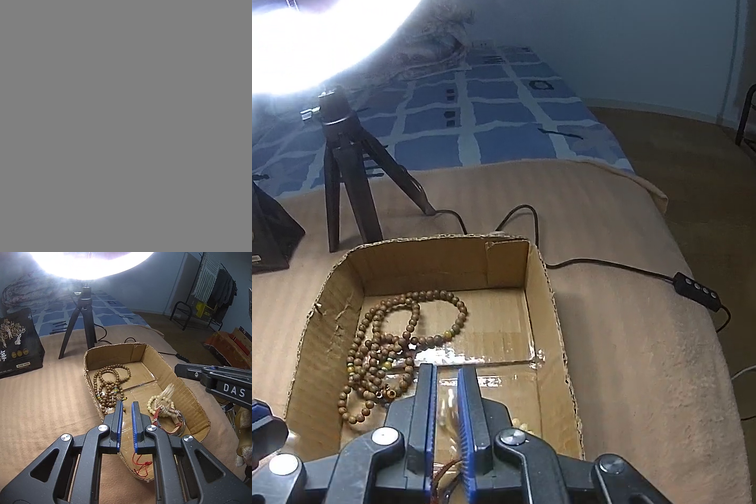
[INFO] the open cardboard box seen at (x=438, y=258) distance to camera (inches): 10.9
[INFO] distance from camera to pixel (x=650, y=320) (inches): 11.1
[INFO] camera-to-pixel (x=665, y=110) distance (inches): 59.0
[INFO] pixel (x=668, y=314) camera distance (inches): 11.3
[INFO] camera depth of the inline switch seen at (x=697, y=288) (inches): 12.0
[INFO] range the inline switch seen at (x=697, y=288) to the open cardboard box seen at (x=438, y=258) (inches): 10.7
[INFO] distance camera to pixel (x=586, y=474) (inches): 2.7
